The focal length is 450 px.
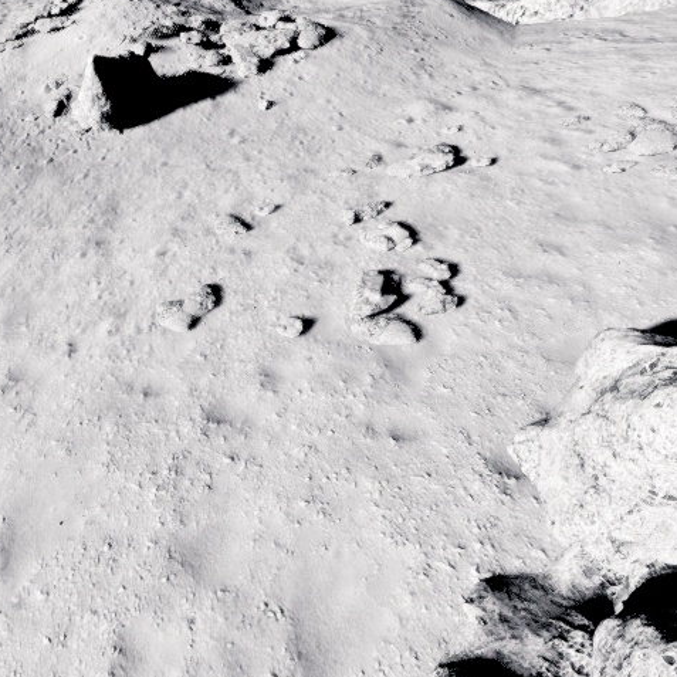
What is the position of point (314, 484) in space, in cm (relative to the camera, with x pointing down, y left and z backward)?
(197, 35, -606)

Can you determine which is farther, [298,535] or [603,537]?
[298,535]

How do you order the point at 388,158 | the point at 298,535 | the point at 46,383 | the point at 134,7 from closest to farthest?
the point at 298,535, the point at 46,383, the point at 388,158, the point at 134,7

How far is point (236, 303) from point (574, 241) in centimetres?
671

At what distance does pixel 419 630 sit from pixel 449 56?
810 inches

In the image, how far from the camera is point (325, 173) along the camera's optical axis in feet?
42.2

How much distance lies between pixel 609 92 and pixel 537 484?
553 inches

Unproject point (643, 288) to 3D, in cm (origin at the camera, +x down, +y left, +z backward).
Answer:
(-82, -507, -815)

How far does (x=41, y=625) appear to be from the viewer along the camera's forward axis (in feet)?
16.4

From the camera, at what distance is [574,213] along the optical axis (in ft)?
32.9

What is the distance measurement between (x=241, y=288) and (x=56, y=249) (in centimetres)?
575

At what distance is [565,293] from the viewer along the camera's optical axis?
8303 millimetres

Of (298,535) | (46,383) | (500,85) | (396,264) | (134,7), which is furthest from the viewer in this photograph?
(134,7)

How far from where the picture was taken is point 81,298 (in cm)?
959

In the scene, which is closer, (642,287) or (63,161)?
(642,287)

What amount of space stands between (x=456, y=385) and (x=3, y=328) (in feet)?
30.0

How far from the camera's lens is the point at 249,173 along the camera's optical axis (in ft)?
43.1

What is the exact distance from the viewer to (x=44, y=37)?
21.1 meters

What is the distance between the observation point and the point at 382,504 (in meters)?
5.79

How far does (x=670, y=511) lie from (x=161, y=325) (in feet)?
26.5

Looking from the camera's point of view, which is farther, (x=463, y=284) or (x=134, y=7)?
(x=134, y=7)

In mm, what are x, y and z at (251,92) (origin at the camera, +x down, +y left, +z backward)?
(-9459, 3404, -17446)

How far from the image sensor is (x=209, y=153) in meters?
14.4
